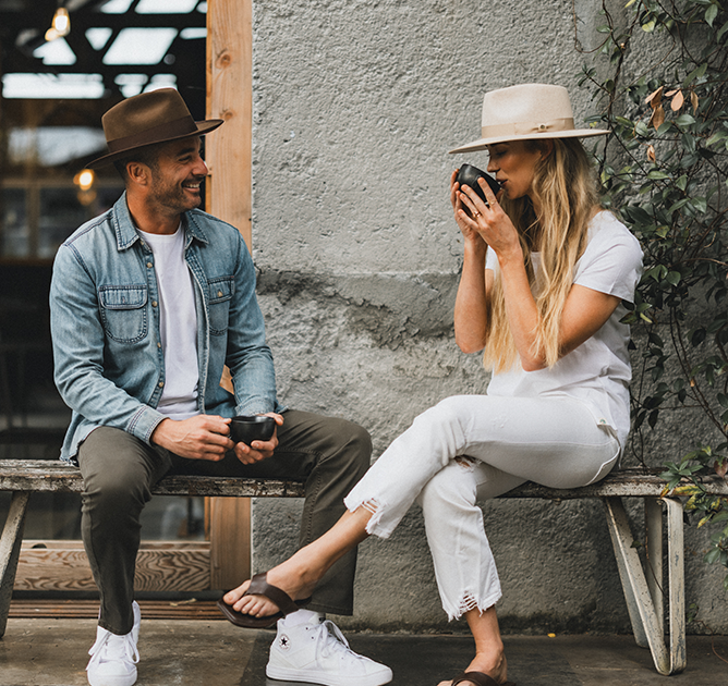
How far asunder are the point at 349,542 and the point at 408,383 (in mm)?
876

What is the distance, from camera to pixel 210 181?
3.30 meters

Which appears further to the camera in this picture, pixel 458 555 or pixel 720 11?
pixel 720 11

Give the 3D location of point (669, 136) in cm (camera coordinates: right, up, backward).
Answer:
(109, 74, -309)

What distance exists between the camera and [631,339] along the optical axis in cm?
309

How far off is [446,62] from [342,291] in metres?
0.92

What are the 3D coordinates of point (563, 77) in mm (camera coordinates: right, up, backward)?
(728, 967, -3151)

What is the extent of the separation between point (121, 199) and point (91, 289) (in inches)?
13.2

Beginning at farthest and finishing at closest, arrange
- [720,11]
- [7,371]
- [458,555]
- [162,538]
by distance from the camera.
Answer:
[7,371]
[162,538]
[720,11]
[458,555]

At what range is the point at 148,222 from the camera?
2.81 meters

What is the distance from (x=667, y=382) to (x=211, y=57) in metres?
2.09

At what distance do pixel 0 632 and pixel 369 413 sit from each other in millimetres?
1471

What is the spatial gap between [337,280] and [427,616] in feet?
4.23

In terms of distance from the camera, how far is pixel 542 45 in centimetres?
315

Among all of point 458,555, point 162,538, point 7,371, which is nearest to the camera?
point 458,555

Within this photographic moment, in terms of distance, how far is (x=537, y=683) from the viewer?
266 cm

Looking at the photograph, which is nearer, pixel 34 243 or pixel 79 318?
pixel 79 318

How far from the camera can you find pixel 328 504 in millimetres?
2675

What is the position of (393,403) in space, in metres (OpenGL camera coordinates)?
(0.11, -0.22, -3.21)

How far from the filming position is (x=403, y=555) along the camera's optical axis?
320 cm

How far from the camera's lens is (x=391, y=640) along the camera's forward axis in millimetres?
3112

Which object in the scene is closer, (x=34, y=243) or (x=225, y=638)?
(x=225, y=638)

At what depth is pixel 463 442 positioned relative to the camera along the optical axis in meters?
2.45
